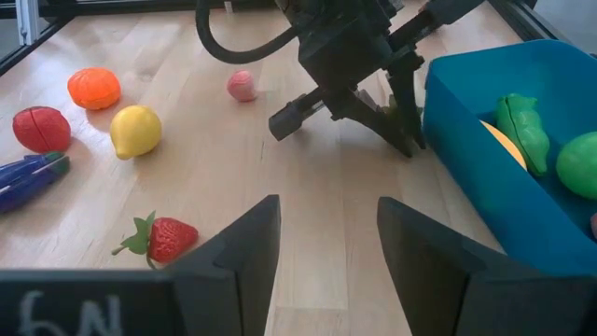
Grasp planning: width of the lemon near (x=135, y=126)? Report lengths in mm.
Around 44 mm across.
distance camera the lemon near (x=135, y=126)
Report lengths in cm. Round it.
The camera is 28 cm from the lemon near (x=135, y=126).
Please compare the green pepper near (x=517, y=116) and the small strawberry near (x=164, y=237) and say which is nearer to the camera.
Pretty sure it's the small strawberry.
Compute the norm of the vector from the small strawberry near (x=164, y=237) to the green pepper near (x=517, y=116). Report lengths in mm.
296 mm
